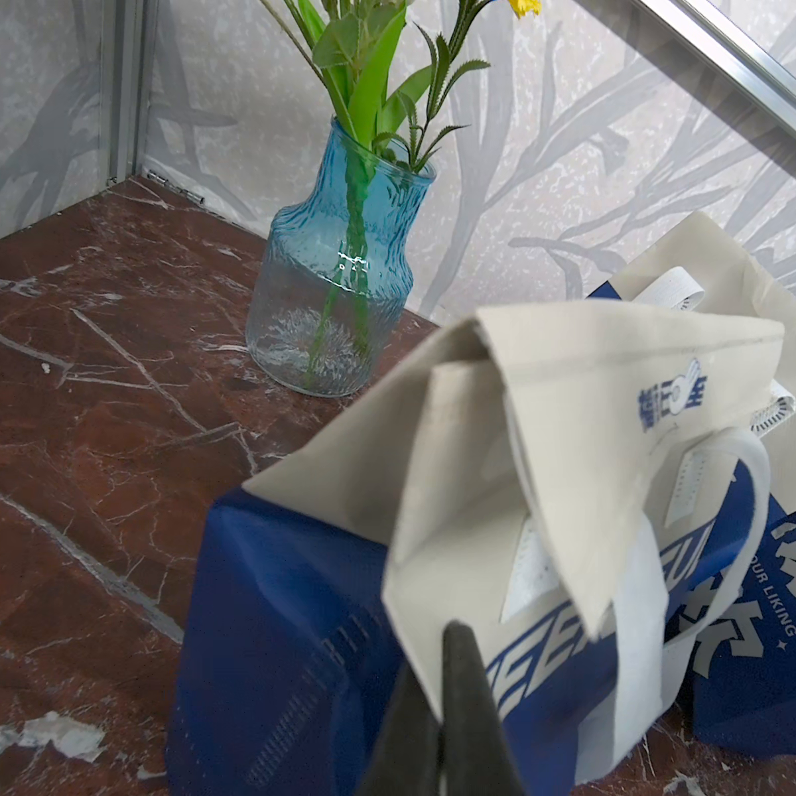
Q: The distance from the gripper fingertips to the vase @ <333, 283> is what?
A: 11.4in away.
